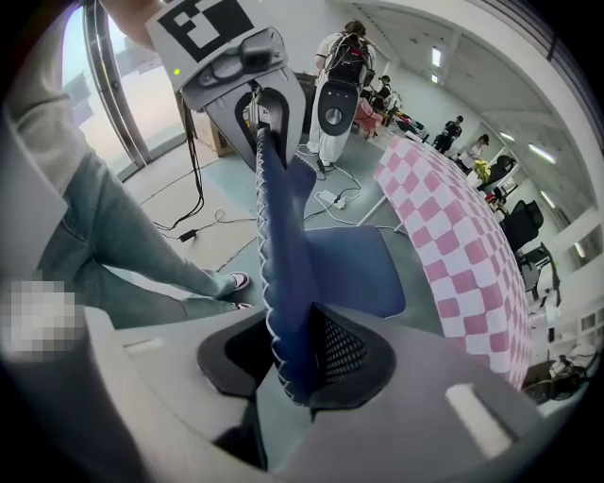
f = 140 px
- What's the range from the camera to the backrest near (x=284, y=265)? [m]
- approximately 0.089 m
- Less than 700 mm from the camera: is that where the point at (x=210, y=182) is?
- nope
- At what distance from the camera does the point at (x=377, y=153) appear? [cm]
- approximately 219.6 cm
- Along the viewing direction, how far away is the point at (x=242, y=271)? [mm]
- approximately 858 mm
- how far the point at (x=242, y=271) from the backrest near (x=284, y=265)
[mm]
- approximately 876 mm
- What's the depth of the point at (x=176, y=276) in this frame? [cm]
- approximately 43.4 cm
